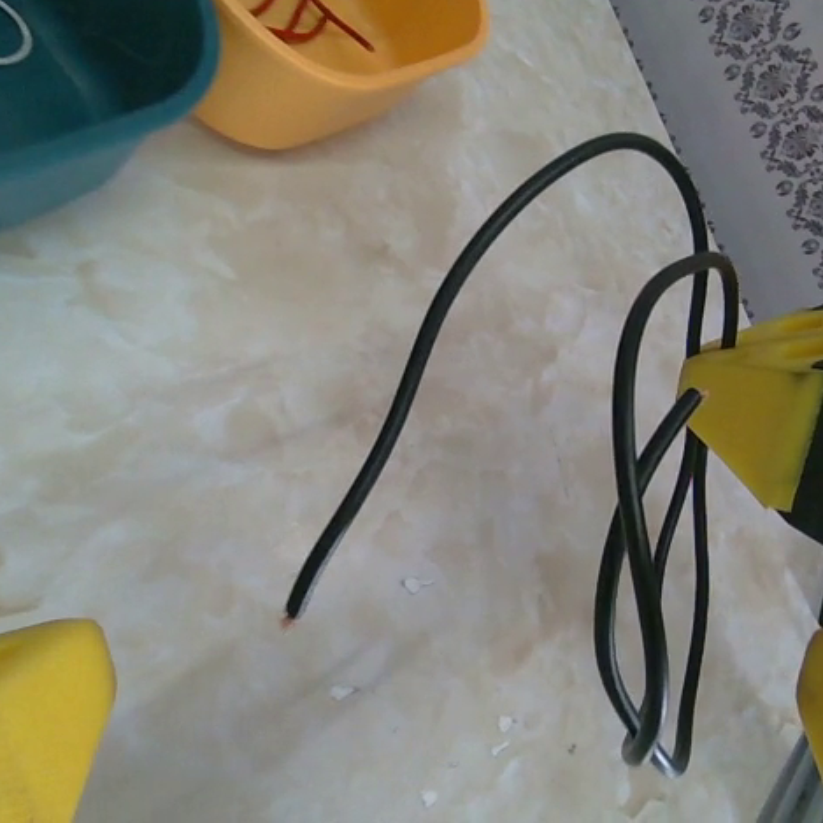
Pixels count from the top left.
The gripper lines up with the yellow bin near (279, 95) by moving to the left.
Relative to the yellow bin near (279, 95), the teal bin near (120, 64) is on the left in the image.
